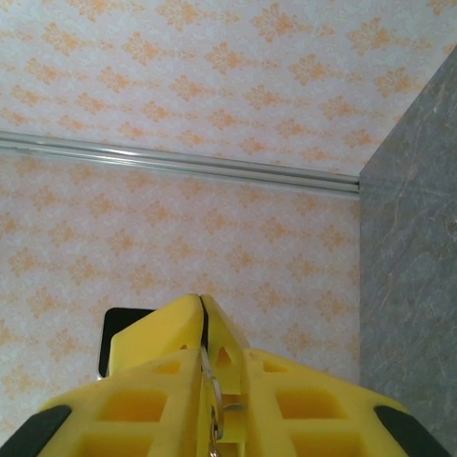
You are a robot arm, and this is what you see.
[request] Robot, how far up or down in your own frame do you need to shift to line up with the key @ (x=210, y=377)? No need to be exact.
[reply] That's 10 mm down, gripper frame.
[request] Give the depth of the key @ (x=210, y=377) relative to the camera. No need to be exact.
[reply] I'd say 103 mm.
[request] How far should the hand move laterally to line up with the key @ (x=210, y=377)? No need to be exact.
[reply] 3 mm left to line up with the key @ (x=210, y=377).
